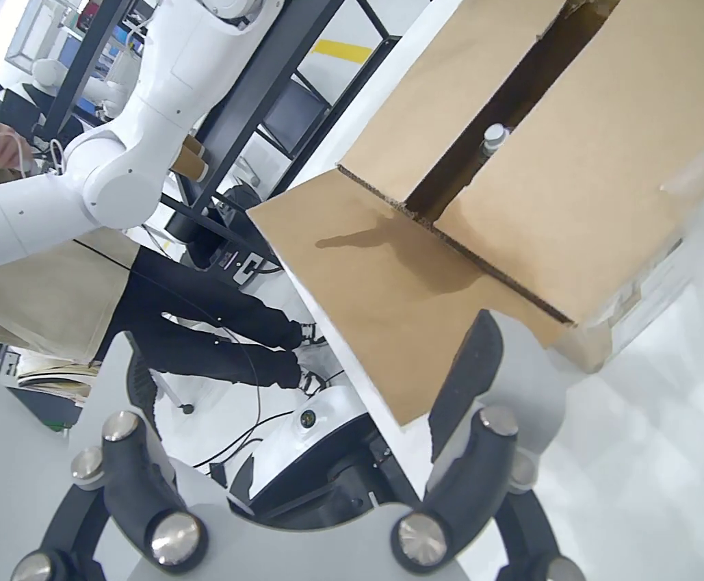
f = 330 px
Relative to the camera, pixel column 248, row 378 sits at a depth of 114.2cm.
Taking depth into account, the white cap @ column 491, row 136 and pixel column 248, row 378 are 106.7cm apart.
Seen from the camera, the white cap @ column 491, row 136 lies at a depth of 33.3cm.
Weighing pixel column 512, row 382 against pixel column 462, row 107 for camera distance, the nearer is pixel column 512, row 382.
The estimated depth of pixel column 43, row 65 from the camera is 129.6cm.
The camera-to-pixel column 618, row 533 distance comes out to 27.6cm.
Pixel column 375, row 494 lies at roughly 82.7cm from the camera.
